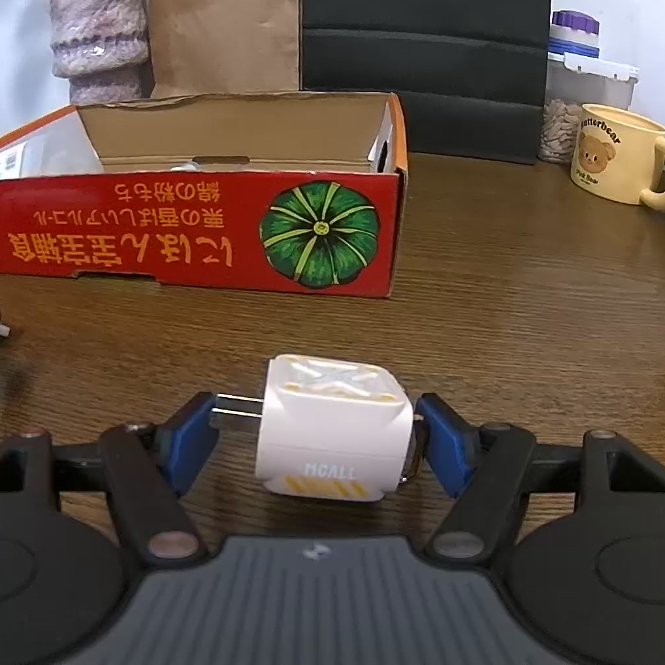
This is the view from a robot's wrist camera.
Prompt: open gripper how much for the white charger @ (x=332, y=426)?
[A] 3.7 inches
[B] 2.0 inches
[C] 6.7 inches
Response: [B]

